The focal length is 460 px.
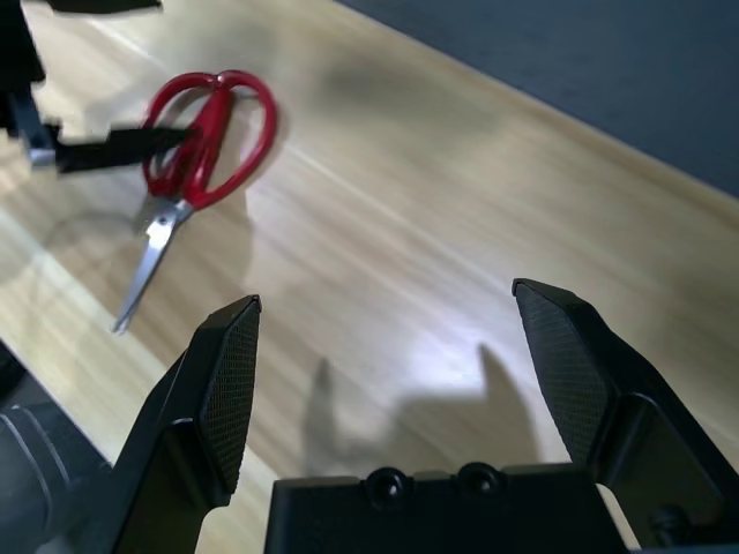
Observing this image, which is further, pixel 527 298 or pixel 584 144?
pixel 584 144

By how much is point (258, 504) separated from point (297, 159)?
0.19 meters

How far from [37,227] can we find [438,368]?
26.2 cm

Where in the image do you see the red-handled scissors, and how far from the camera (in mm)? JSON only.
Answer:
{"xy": [199, 137], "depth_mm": 272}

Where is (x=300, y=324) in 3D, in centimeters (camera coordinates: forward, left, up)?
(24.2, 3.3, -2.6)

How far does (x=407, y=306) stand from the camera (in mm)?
235

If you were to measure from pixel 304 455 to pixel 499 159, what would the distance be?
185 millimetres

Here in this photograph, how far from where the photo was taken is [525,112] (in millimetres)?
251

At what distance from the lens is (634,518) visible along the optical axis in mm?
82

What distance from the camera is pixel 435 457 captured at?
0.21m

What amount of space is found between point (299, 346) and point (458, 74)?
18.1cm

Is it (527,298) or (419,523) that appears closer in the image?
(419,523)

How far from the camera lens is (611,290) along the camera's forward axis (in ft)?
0.72

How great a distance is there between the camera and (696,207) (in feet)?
0.73

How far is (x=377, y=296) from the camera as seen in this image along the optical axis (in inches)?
9.40

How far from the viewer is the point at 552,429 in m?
0.21

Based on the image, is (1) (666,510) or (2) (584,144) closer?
(1) (666,510)

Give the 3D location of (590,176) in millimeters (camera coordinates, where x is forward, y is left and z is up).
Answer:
(236, -119, 53)
